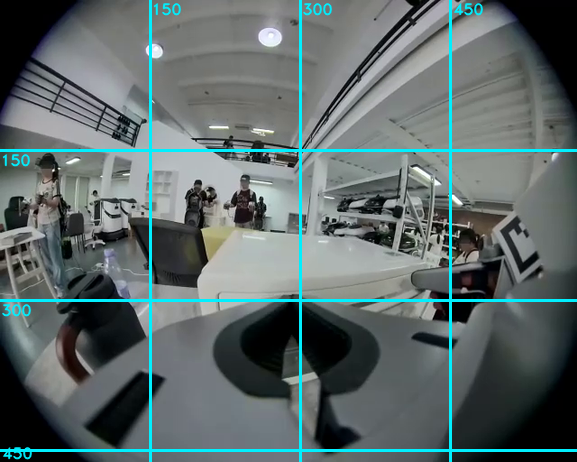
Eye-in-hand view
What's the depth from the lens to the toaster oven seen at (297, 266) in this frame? roughly 6.0 inches
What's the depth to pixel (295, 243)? roughly 10.8 inches
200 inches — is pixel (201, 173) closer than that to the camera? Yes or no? yes
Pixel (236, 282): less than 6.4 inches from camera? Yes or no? yes
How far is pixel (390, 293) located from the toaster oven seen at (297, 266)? roughly 6.5 inches
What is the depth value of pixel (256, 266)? roughly 5.4 inches
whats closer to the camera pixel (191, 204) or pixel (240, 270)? pixel (240, 270)
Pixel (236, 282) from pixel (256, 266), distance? roughly 1.2 inches
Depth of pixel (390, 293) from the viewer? roughly 6.9 inches
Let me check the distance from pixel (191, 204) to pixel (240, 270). roughly 122.3 inches
